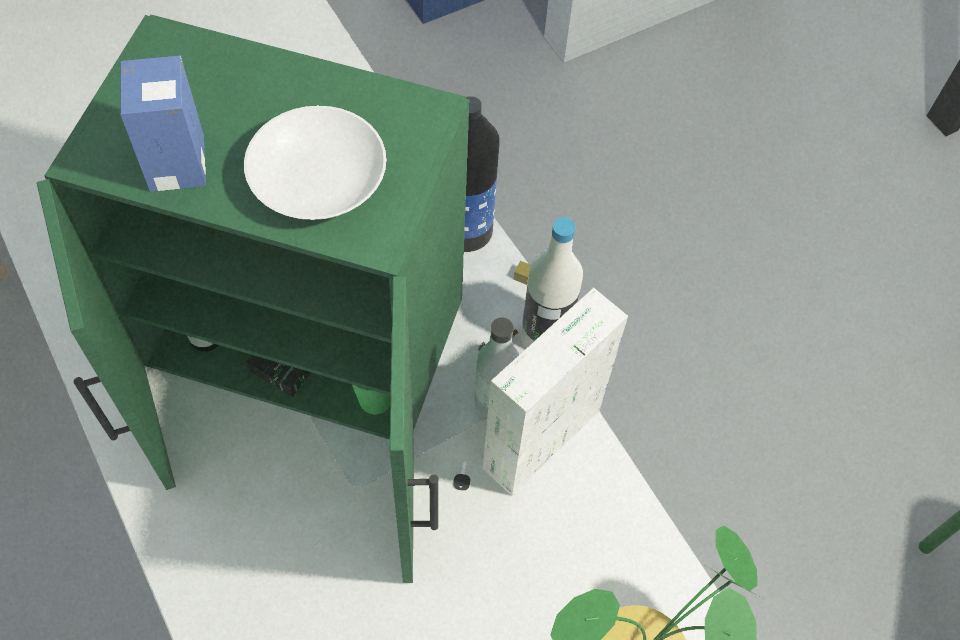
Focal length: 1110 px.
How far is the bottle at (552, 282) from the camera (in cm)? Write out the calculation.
True size: about 7.4 cm
Opposite edges: (528, 279), (580, 287)
Size in pixels = sqrt((580 - 528)^2 + (287 - 279)^2) = 53 px
Distance from the camera = focal length * true size / size in pixels = 1110 * 7.4 / 53 = 155.0 cm
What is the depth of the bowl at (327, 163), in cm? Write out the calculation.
True size: about 15.8 cm
Opposite edges: (244, 163), (385, 163)
Size in pixels = 385 - 244 = 141 px
Distance from the camera = focal length * true size / size in pixels = 1110 * 15.8 / 141 = 124.4 cm
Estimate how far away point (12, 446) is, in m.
2.306
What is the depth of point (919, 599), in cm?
221.0
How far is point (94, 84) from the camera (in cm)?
194.3
